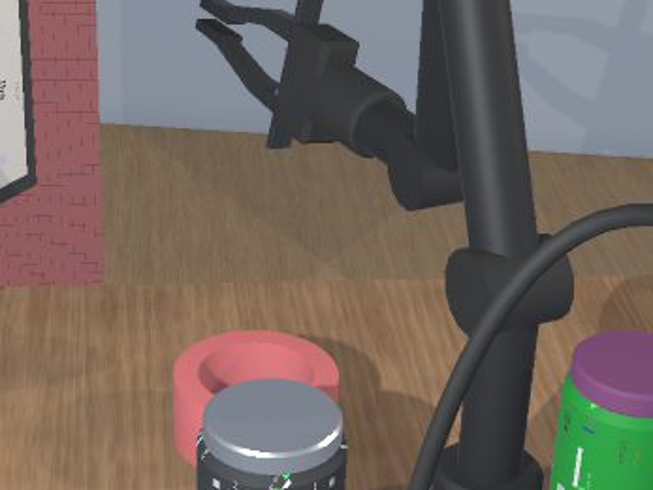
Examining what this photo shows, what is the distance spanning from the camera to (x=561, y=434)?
3.040ft

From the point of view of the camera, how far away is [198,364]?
1.053 m

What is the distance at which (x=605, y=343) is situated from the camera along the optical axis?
36.53 inches

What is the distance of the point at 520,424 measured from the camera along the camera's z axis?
0.958m

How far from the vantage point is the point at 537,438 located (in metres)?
1.079

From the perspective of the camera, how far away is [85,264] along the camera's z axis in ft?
9.246

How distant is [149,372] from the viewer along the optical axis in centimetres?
113.2

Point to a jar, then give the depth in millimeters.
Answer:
[623,457], 896 millimeters

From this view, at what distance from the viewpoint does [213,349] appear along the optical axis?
1071mm
